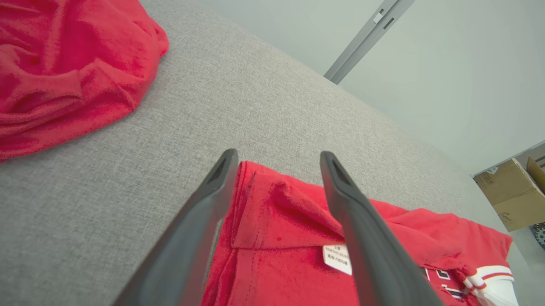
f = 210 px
> How far away does the point at 262,167 sit from the point where this was shot?
16.6 centimetres
> Can you tell how far the point at 104,248 is from the camera?
10.0 centimetres
> Along the viewing direction, how far away is the point at 44,202?
9.7 centimetres
